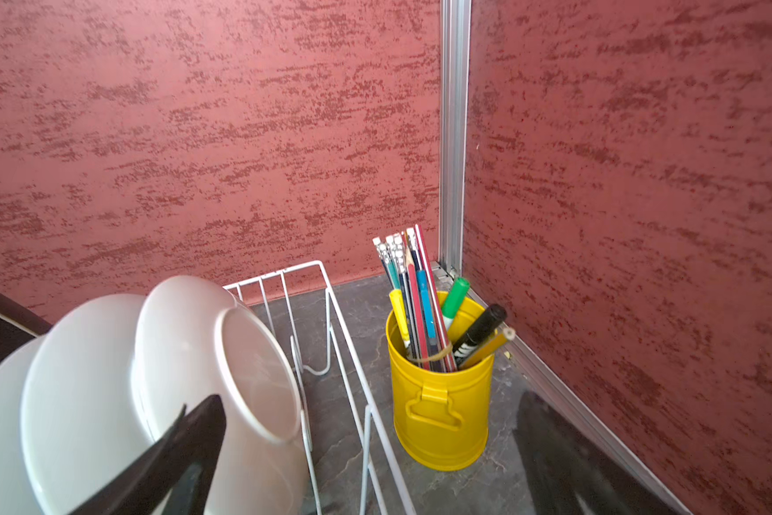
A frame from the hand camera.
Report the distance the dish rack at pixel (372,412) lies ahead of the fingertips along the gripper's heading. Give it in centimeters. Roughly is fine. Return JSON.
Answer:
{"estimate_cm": 7}
